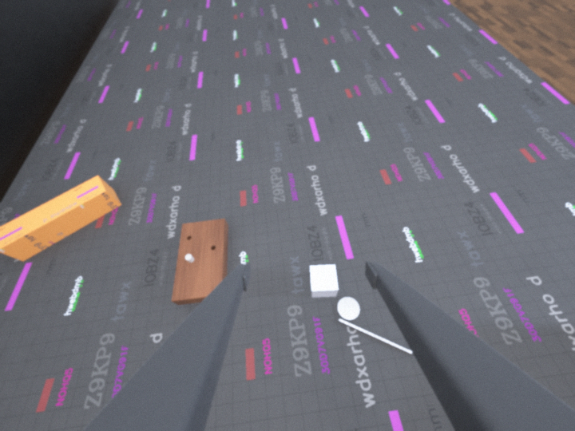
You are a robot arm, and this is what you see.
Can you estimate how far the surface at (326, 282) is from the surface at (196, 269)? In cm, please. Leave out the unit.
12.0
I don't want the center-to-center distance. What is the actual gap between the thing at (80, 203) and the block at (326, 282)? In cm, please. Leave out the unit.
23.8
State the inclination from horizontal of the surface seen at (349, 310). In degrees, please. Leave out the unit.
0
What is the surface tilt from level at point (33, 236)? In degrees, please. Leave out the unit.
90
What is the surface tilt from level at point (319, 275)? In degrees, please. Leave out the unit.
0
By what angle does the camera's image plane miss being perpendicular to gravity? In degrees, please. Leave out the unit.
32
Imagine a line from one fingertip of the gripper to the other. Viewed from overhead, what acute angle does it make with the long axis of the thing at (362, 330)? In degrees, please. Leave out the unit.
25
